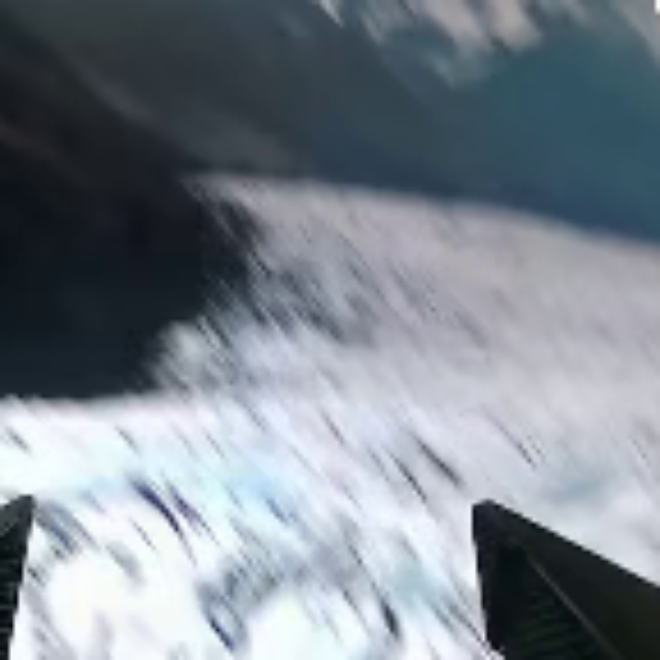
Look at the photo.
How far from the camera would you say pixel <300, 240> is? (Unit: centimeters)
50.3 centimeters.
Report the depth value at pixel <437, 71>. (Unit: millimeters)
554 millimeters.
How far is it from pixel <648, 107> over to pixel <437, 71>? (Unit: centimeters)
11.0 centimeters.
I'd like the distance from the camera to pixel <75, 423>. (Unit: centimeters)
43.7 centimeters.
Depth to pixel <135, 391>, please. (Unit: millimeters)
450 millimeters.
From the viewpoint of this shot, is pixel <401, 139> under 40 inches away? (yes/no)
Yes.
